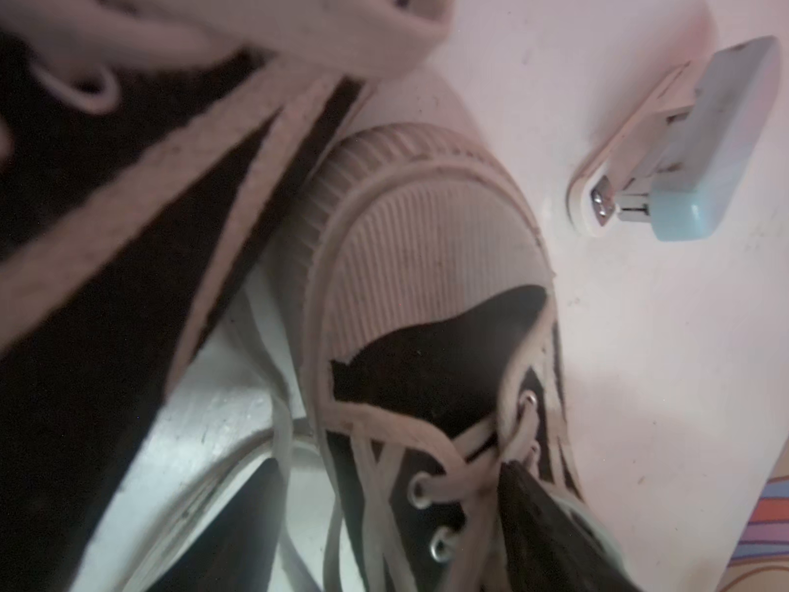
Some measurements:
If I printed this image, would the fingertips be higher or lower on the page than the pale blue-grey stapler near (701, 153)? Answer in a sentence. The fingertips are lower in the image.
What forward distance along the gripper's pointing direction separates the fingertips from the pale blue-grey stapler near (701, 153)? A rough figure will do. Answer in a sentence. In the gripper's forward direction, the gap from the tips to the pale blue-grey stapler near (701, 153) measures 7 cm.
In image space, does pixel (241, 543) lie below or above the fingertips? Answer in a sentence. In the photo, pixel (241, 543) is below the fingertips.
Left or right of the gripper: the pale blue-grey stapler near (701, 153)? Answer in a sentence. The lateral correction needed for the pale blue-grey stapler near (701, 153) is to the right.
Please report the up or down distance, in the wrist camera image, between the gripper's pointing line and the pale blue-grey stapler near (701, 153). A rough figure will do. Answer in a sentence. In the gripper's frame, the pale blue-grey stapler near (701, 153) sits relative to its pointing line, up or down, at 8 cm up.
